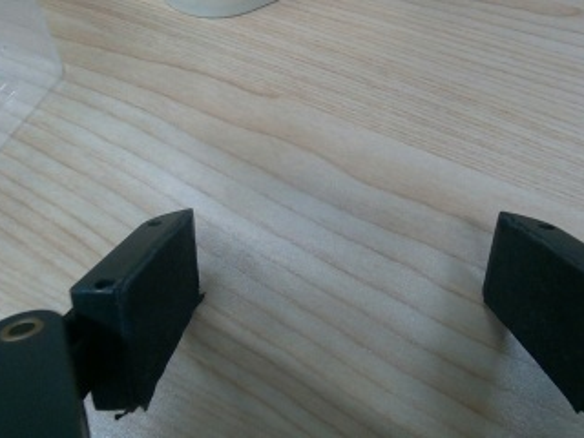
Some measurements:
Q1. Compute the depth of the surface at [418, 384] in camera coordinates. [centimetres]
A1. 9.1 cm.

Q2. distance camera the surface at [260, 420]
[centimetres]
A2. The surface at [260, 420] sits about 8.8 cm away.

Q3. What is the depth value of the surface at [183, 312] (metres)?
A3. Its depth is about 0.084 m.

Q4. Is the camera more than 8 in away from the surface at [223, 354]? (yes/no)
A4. no

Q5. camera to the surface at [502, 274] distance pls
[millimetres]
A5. Approximately 82 mm.

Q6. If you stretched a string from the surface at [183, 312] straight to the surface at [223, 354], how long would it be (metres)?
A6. It's about 0.018 m.

